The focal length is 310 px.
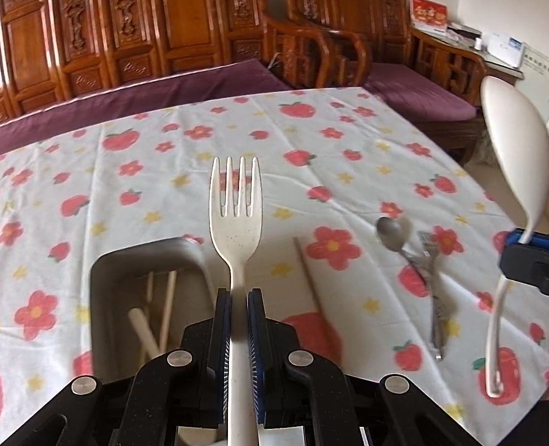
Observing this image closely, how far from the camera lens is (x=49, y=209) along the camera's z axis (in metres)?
0.41

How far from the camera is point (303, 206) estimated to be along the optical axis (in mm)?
437

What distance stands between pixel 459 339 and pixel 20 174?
2.598ft

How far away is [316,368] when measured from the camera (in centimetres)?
7.6

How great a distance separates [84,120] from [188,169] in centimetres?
66.3

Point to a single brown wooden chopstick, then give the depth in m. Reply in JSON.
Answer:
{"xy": [309, 278], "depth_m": 0.353}

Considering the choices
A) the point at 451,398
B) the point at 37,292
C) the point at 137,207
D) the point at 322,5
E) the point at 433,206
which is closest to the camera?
the point at 451,398

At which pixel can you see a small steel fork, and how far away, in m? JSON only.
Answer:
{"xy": [434, 277], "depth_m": 0.359}

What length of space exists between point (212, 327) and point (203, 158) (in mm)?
449

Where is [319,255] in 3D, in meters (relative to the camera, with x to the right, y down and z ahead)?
(0.055, 0.040, 0.376)

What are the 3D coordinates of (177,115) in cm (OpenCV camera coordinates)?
(-20.7, -23.7, 62.5)

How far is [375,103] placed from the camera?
2.340 ft

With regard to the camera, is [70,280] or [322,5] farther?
[322,5]

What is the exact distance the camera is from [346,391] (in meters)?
0.07

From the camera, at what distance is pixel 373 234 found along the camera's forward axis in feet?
1.33

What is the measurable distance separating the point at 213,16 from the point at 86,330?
1.25 m

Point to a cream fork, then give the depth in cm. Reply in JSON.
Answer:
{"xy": [237, 231], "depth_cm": 14.6}

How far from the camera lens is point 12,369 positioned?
0.742ft

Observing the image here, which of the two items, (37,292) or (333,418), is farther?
(37,292)

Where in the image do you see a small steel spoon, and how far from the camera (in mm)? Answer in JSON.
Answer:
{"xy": [391, 231], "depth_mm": 392}

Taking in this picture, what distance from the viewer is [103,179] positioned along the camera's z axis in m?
0.46
